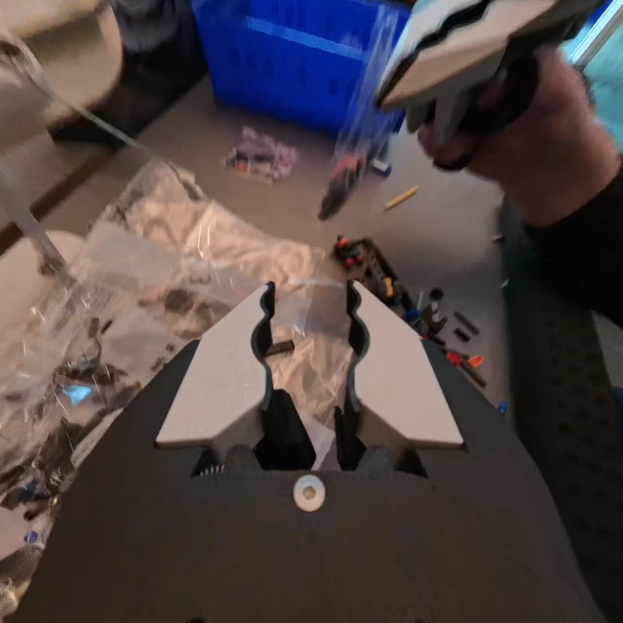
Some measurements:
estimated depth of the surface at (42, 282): 0.233 meters
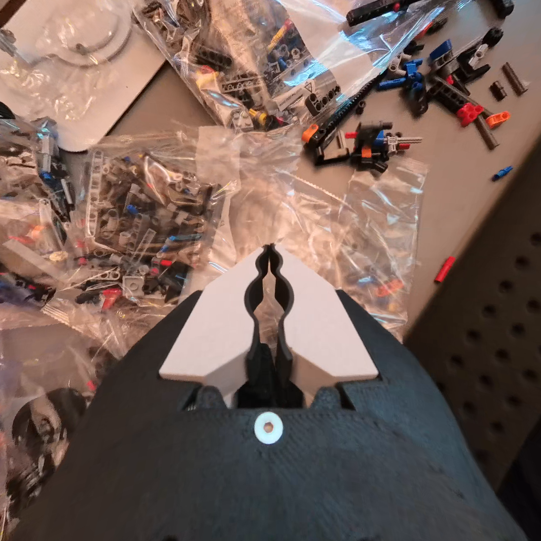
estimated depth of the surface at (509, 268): 0.165 meters
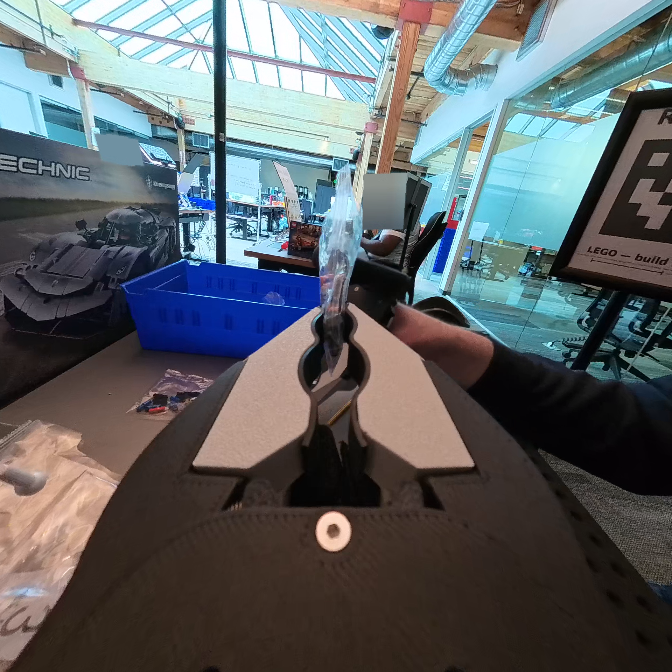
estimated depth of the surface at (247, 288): 0.595 meters
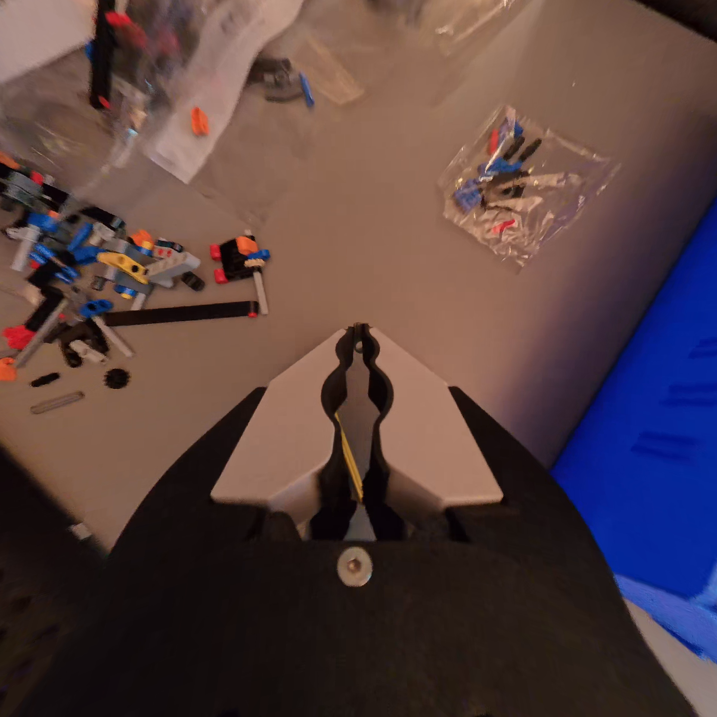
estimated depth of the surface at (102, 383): 0.201 meters
